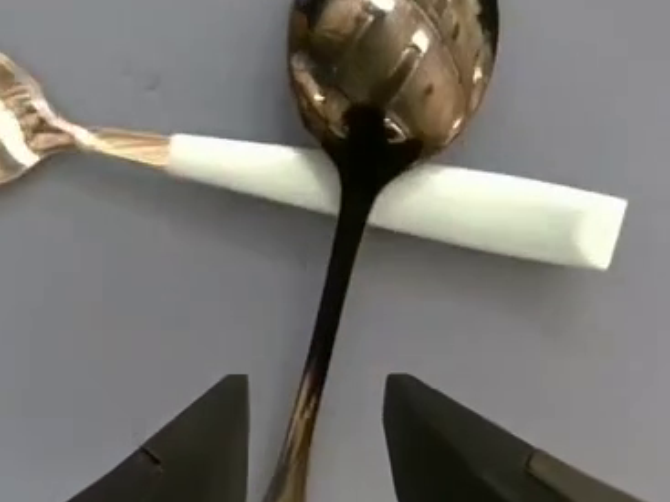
Query: Relative to where the hand is now, is the handle seen at x=502, y=214 left or right? Reply in plain English.
Result: It's right for the handle seen at x=502, y=214.
Query: alignment move for the shiny silver spoon seen at x=393, y=37? Reply in plain English.
Result: Slide 12 mm to the right and 65 mm up.
Query: how far is the handle seen at x=502, y=214 off the gripper line vertically in the hand cam
Reply in plain English.
Result: You need 31 mm up.
